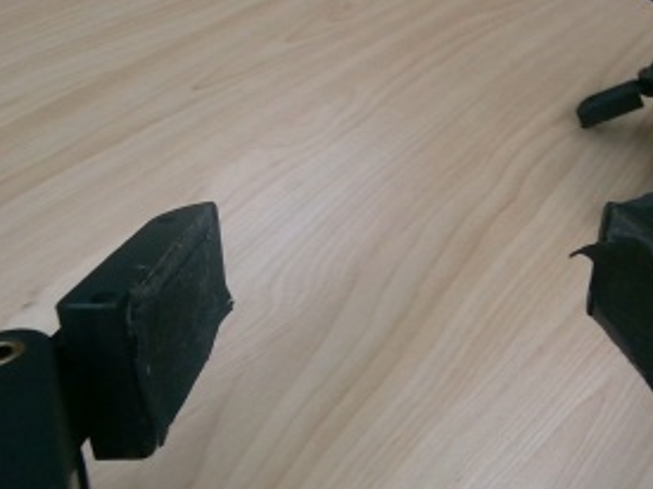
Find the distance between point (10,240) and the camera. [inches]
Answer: 10.7 inches
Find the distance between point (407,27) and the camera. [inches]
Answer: 15.0 inches
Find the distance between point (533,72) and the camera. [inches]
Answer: 14.7 inches
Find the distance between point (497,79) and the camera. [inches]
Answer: 14.4 inches
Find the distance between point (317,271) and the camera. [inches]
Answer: 11.0 inches
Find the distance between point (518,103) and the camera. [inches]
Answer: 14.1 inches
